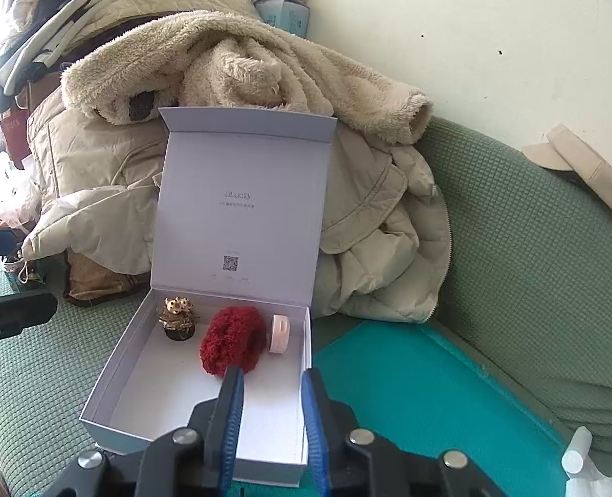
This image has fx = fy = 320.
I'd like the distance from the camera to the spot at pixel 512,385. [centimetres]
42.2 centimetres.
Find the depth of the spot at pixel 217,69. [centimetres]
35.9 centimetres.
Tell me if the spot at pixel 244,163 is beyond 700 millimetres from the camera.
No.
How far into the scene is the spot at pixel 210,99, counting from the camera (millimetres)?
385 millimetres.
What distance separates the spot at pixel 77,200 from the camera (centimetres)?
35.4 centimetres.
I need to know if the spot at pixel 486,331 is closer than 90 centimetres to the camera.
Yes.
